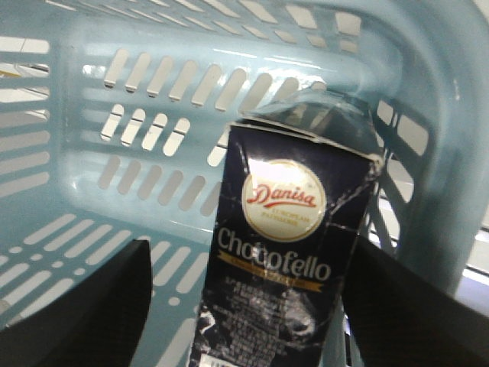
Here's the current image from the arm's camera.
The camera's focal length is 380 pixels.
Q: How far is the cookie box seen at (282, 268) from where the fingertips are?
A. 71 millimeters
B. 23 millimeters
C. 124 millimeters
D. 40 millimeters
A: B.
